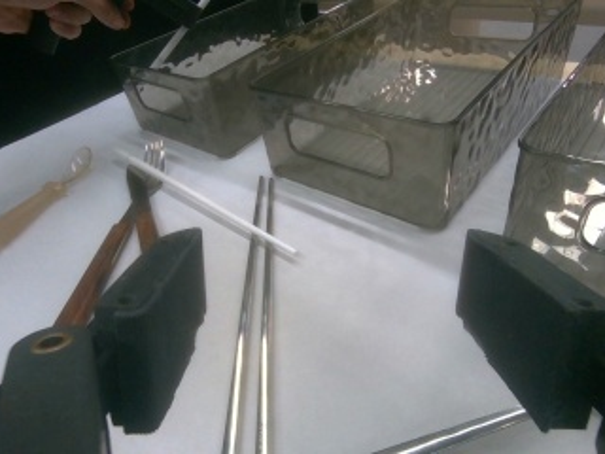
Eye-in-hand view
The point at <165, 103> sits 37.8 centimetres from the camera.
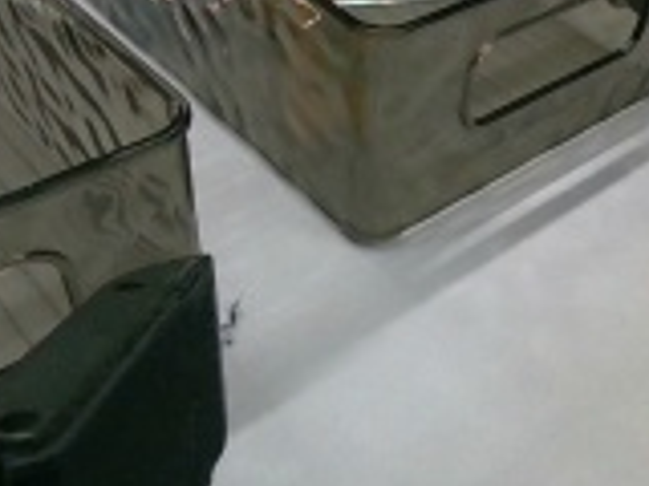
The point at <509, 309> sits 24.9 centimetres from the camera.
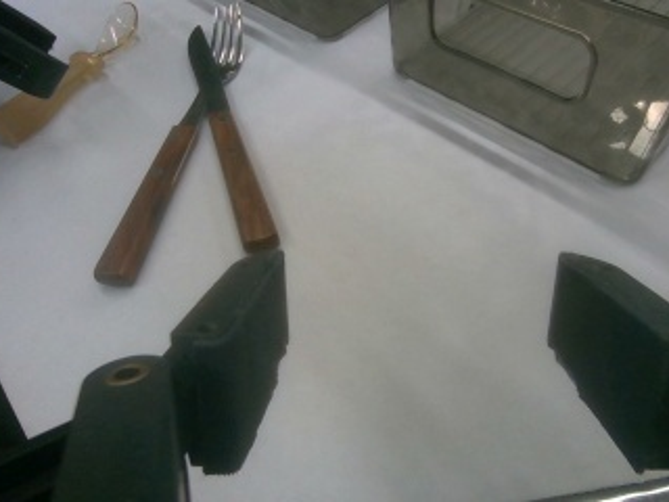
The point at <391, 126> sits 24.3 centimetres from the camera.
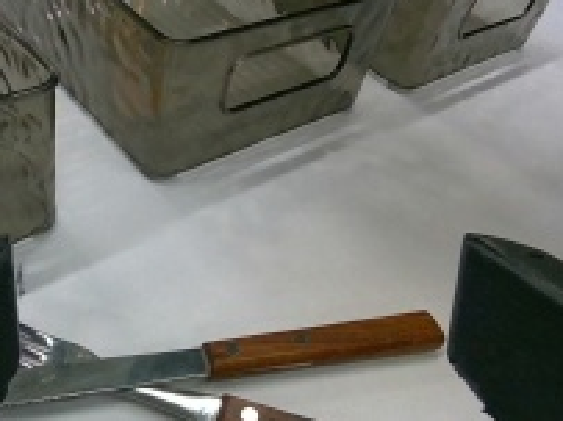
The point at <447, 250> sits 30.3 centimetres from the camera.
